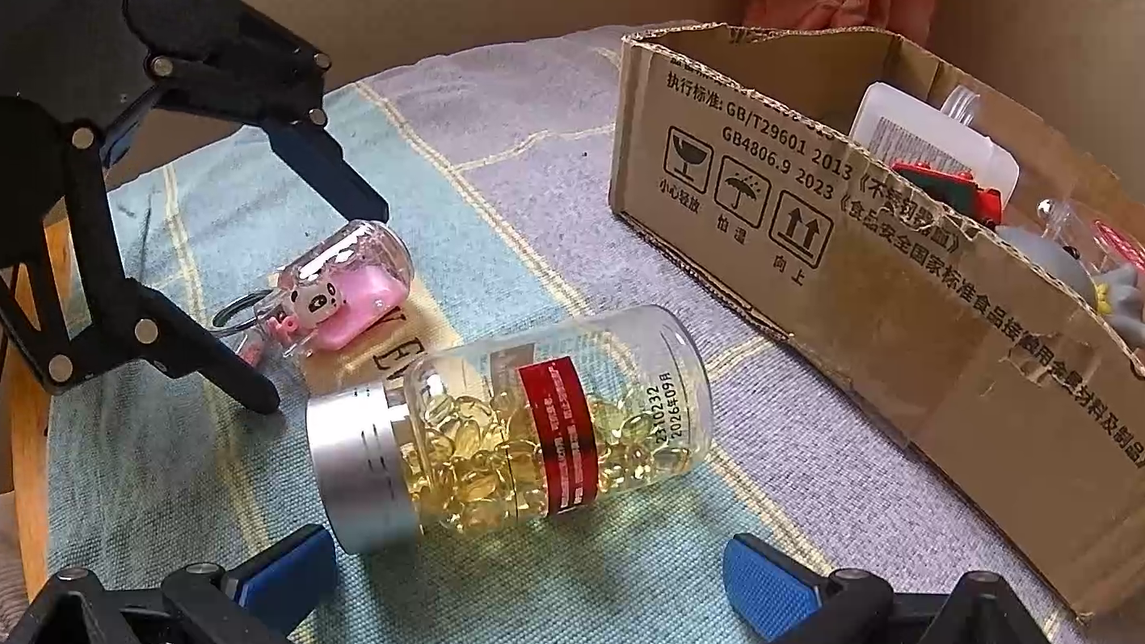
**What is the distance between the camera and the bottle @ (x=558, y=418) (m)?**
0.132 m

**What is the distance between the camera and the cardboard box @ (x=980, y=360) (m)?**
0.134 m

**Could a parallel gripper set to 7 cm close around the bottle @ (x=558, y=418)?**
yes

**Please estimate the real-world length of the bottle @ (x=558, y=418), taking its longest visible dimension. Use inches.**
3.7 in

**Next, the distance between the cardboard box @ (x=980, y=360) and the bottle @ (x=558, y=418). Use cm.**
12.0 cm

